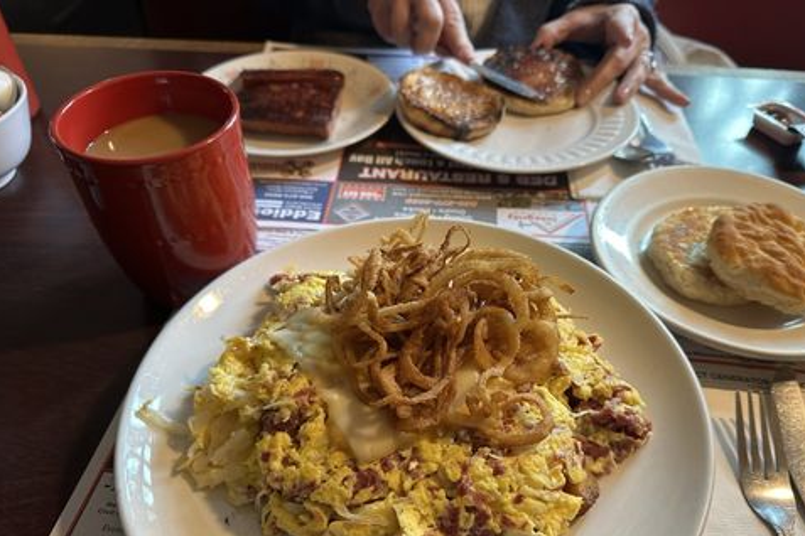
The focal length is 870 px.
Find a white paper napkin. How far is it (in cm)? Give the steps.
Position in the image: (623, 171)
Opposite edges: (571, 194), (686, 120)
Apparent size = sqrt((686 - 571)**2 + (194 - 120)**2) = 137 px
Real size ~ 10.2 cm
Depth = focal length * real size / apparent size = 870 * 10.2 / 137 = 64.8 cm
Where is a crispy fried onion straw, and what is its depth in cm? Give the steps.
Position in the image: (448, 334)
Opposite edges: (333, 277), (552, 418)
Apparent size = sqrt((552 - 333)**2 + (418 - 277)**2) = 260 px
Real size ~ 12.4 cm
Depth = focal length * real size / apparent size = 870 * 12.4 / 260 = 41.5 cm
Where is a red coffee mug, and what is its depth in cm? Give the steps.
Position in the image: (167, 187)
Opposite edges: (113, 78), (208, 280)
Apparent size = sqrt((208 - 113)**2 + (280 - 78)**2) = 223 px
Real size ~ 12.3 cm
Depth = focal length * real size / apparent size = 870 * 12.3 / 223 = 48.0 cm
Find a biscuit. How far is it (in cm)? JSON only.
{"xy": [777, 258], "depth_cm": 51.1}
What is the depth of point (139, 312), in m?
0.518
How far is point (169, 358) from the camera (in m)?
0.445
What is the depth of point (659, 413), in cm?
43.5
